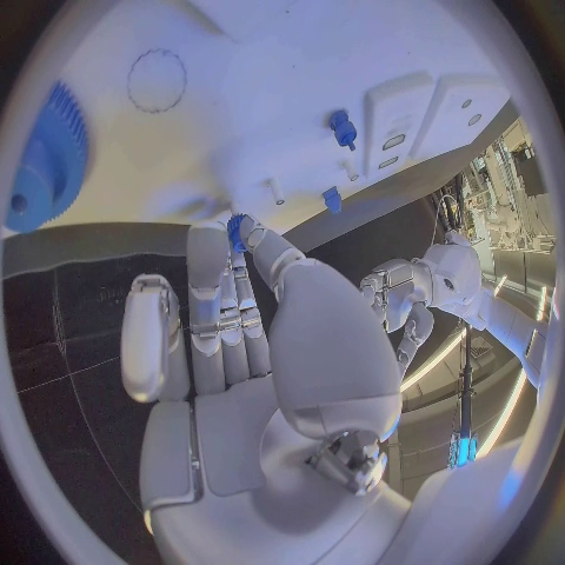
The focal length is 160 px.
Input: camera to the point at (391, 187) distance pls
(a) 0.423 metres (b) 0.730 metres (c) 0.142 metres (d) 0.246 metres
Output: d
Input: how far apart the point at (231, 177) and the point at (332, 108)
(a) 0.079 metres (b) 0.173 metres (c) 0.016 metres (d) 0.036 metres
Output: a
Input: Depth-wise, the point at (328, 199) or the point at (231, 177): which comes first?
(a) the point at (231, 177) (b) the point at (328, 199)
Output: a
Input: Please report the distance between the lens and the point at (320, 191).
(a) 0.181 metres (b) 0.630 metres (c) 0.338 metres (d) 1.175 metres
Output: a
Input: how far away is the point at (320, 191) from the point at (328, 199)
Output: 0.013 metres
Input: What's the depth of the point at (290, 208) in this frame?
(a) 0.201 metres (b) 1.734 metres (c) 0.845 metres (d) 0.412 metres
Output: a
